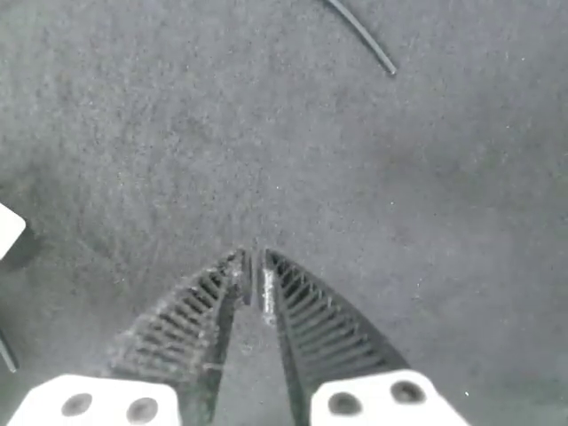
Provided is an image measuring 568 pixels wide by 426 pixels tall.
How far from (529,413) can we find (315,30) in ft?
0.784

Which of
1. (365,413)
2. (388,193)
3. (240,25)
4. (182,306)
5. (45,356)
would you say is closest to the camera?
(365,413)

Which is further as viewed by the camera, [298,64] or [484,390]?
[484,390]

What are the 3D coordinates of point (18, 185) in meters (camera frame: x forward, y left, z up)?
(0.189, 0.122, 0.010)

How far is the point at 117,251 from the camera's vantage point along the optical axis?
0.656ft

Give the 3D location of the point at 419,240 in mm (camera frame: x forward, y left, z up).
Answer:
(198, -69, -17)

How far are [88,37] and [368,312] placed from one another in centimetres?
18.3

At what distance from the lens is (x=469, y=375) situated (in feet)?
0.730

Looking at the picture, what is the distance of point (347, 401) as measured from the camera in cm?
7.6

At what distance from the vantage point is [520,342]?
216 mm

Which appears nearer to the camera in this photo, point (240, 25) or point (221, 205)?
point (240, 25)

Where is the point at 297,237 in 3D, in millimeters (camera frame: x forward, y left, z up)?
(198, -9, -15)

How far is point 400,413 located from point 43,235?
0.186 m

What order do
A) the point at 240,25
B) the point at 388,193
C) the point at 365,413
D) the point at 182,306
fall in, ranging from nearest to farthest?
the point at 365,413 → the point at 182,306 → the point at 240,25 → the point at 388,193

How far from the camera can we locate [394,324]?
0.698ft

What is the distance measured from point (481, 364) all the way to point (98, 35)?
0.248 meters

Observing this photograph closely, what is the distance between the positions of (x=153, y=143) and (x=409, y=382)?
14.7cm

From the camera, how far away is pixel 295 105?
17.8cm

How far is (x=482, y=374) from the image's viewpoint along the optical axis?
0.729 ft

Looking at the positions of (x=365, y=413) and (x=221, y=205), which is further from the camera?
(x=221, y=205)

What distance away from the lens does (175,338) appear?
91 millimetres

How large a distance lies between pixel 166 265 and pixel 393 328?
123mm

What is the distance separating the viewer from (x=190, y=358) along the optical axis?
0.086m
